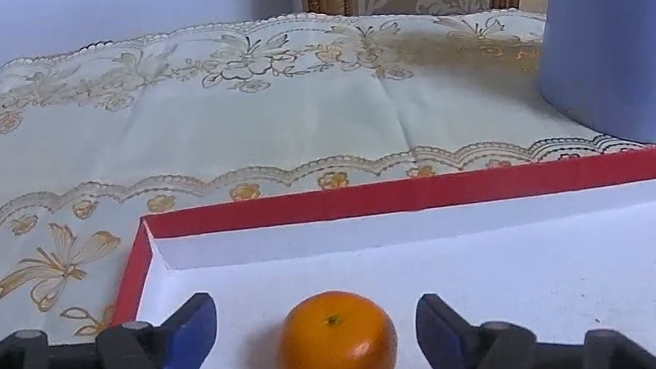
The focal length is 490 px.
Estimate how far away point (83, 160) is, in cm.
33.7
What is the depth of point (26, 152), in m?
0.36
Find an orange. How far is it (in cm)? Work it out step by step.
Location: (336, 341)
Opposite edges: (280, 350), (396, 350)
Size in pixels = 396 - 280 = 116 px
True size: about 4.1 cm
Depth = focal length * true size / size in pixels = 490 * 4.1 / 116 = 17.3 cm
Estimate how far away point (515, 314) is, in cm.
20.0
